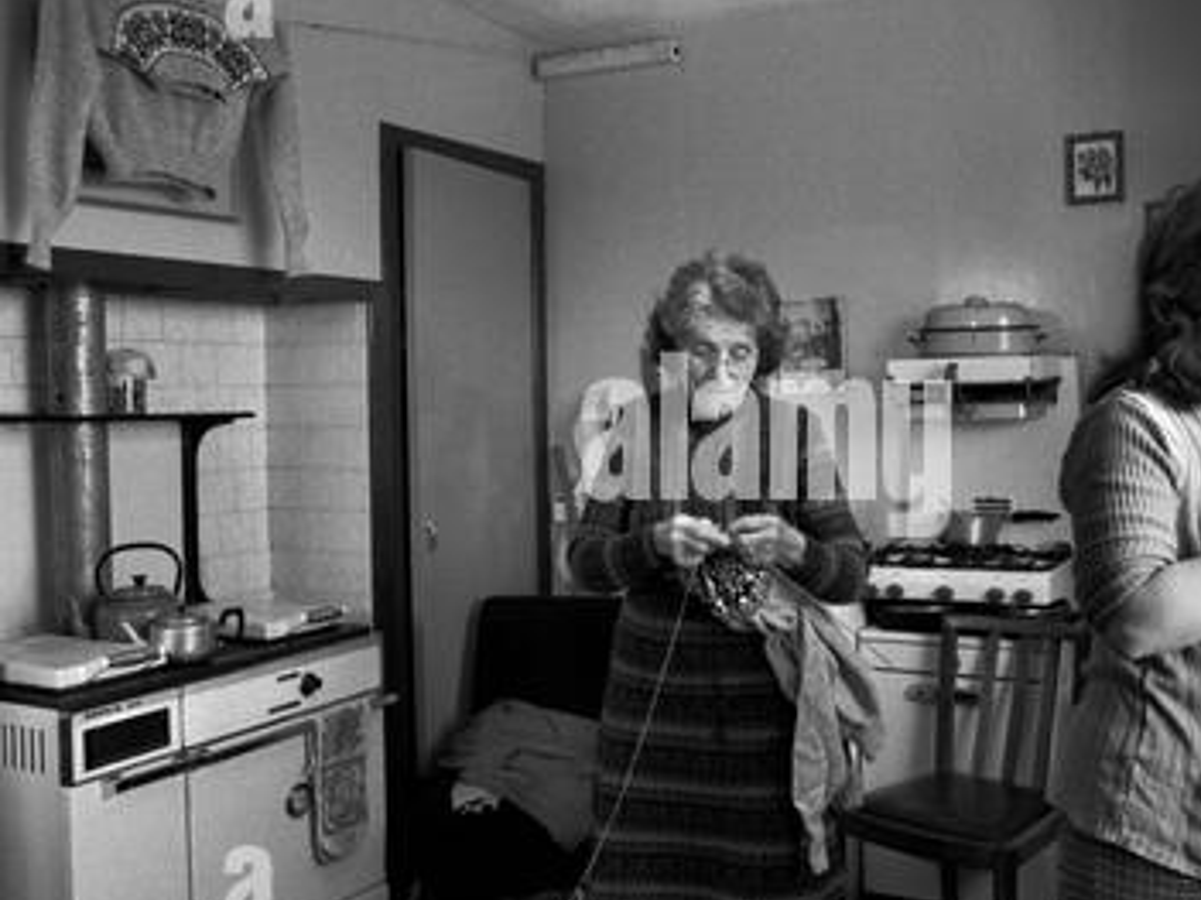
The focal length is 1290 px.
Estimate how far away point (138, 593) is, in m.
2.79
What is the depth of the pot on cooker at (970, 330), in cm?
351.6
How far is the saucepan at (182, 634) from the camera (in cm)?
279.7
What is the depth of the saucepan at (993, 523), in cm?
368.4
